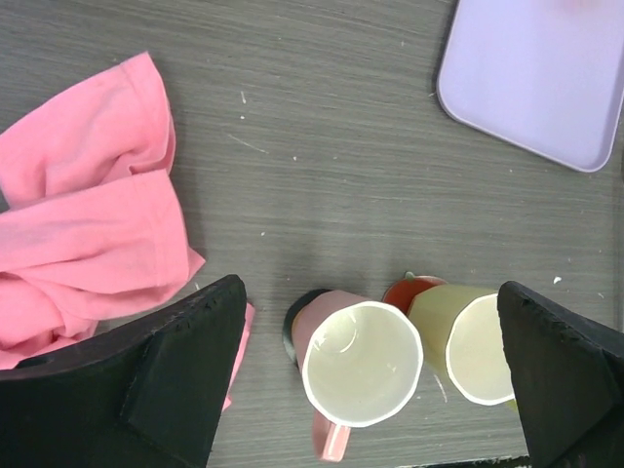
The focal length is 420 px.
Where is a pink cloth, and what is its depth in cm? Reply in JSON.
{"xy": [70, 224], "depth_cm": 28.7}
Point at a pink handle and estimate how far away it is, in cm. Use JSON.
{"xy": [331, 440], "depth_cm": 28.4}
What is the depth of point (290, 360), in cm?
37.6
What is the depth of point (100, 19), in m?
0.33
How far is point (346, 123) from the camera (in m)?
0.39
